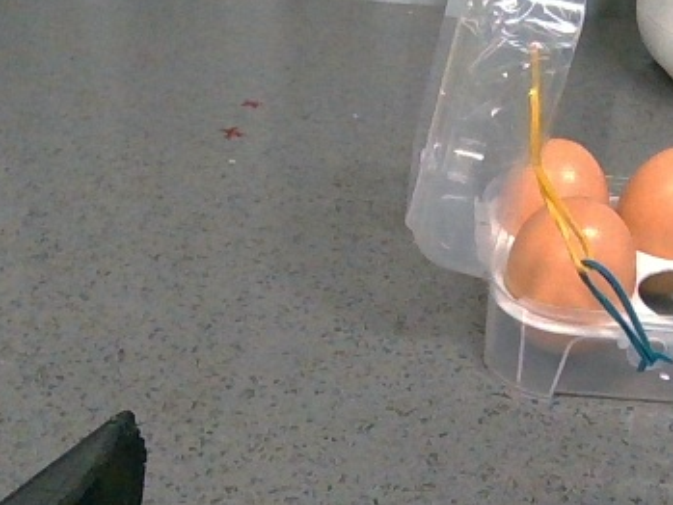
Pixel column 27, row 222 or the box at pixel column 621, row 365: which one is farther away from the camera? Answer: Pixel column 27, row 222
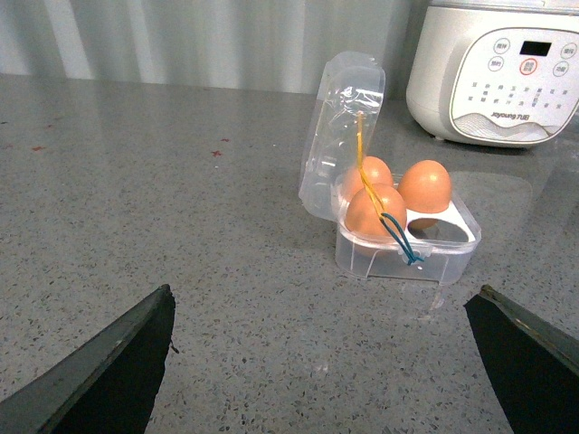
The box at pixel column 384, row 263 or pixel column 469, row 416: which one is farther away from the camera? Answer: The box at pixel column 384, row 263
